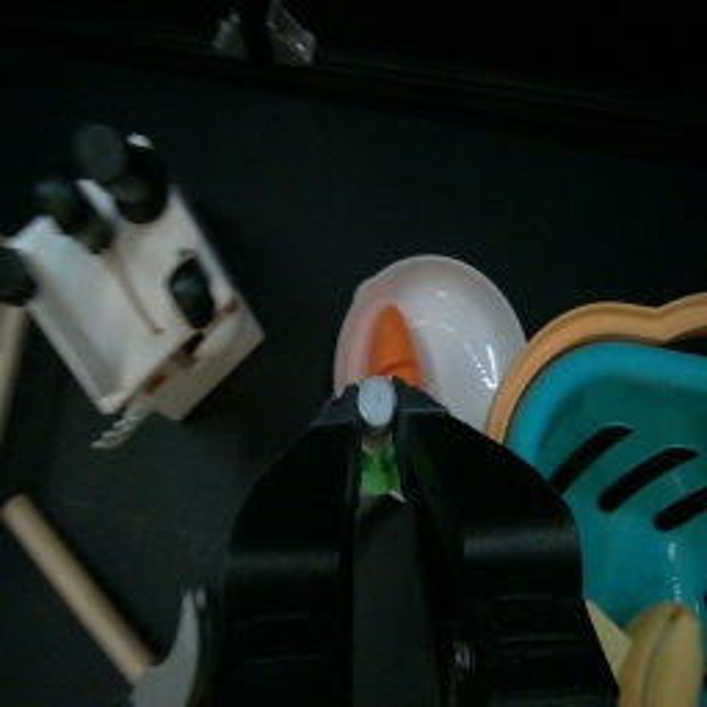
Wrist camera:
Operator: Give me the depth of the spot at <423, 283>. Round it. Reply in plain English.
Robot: I'd say 35 cm.
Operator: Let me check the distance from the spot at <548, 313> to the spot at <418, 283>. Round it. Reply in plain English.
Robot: I get 11 cm.
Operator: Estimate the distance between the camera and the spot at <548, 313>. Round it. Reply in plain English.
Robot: About 35 cm.
